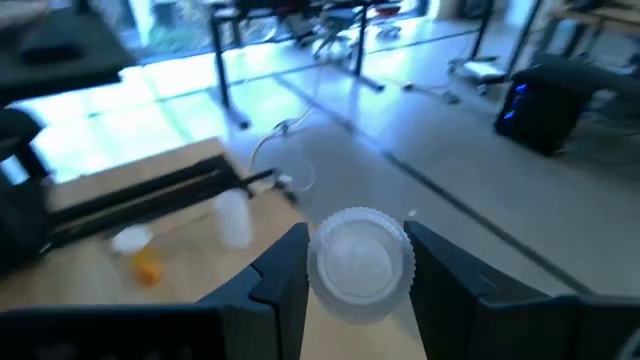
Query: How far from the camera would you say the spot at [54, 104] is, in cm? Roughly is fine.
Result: 254 cm
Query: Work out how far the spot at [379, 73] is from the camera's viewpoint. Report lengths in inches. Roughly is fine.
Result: 134 in
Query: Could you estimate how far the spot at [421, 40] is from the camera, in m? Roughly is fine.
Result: 4.34 m
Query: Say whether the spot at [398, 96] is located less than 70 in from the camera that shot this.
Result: no
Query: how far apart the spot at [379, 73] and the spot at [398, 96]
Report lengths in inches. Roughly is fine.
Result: 21 in
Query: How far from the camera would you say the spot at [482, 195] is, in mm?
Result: 1989 mm
